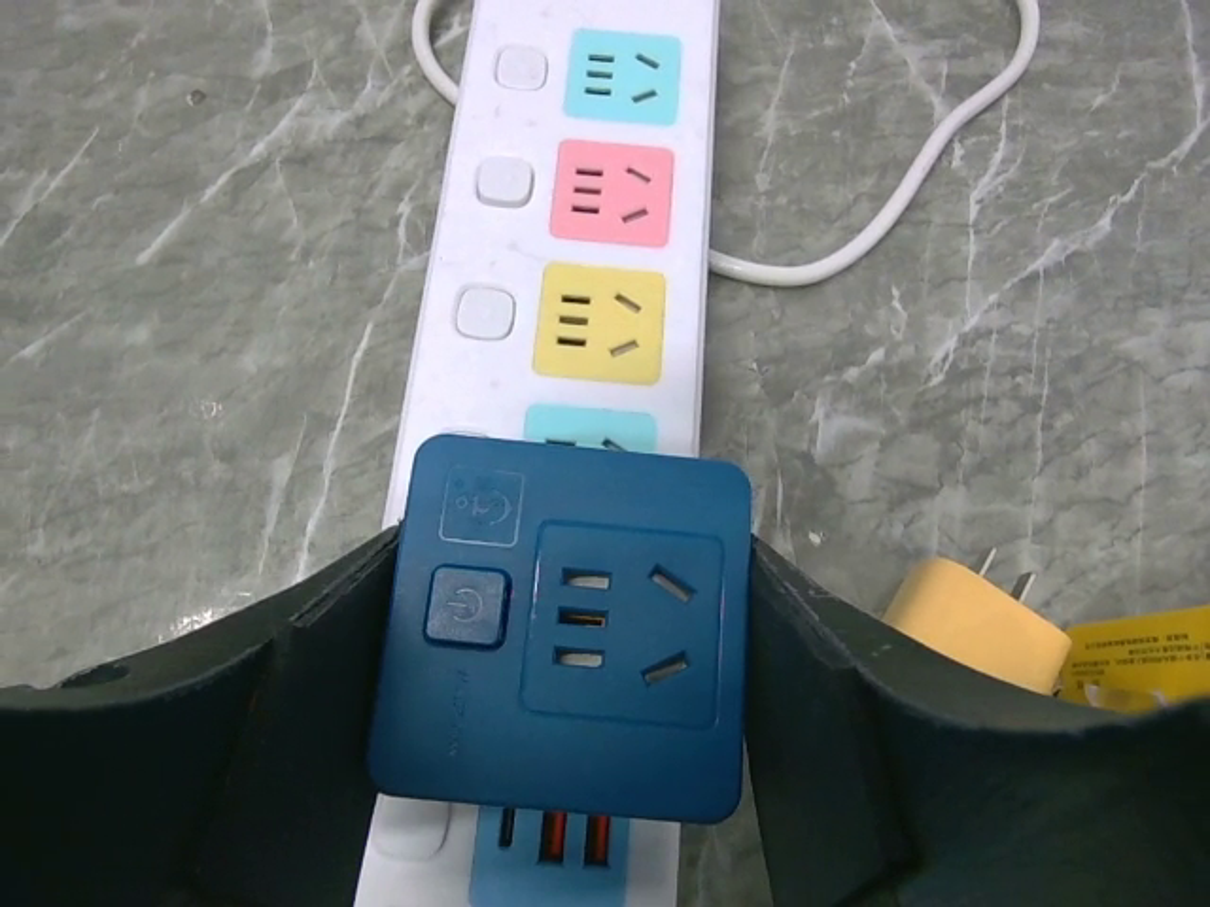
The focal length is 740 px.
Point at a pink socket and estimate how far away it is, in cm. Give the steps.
Location: (611, 188)
Endpoints: (554, 188), (670, 198)
Size in pixels = √((670 - 554)² + (198 - 188)²) = 116 px
Actual size ≈ 3.3 cm
Depth = focal length × actual size / size in pixels = 740 × 3.3 / 116 = 21.1 cm
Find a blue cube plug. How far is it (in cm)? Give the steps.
Location: (570, 628)
Endpoints: (551, 809), (581, 449)
Size in pixels = √((581 - 551)² + (809 - 449)²) = 361 px
Actual size ≈ 5.8 cm
Depth = focal length × actual size / size in pixels = 740 × 5.8 / 361 = 11.9 cm
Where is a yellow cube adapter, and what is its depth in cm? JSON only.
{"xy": [948, 605], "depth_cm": 19.0}
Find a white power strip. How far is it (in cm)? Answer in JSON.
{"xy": [560, 331], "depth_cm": 19.2}
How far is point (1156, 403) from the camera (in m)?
0.242
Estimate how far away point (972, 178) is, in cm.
26.7
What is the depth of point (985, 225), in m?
0.261
